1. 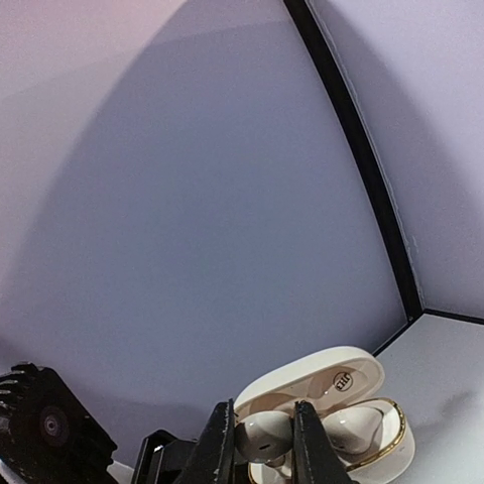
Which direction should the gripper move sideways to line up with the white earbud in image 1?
right
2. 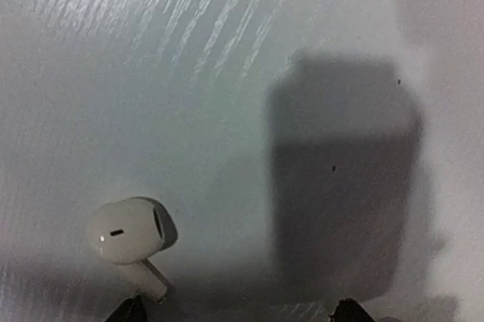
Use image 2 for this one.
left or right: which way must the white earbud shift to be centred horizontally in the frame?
right
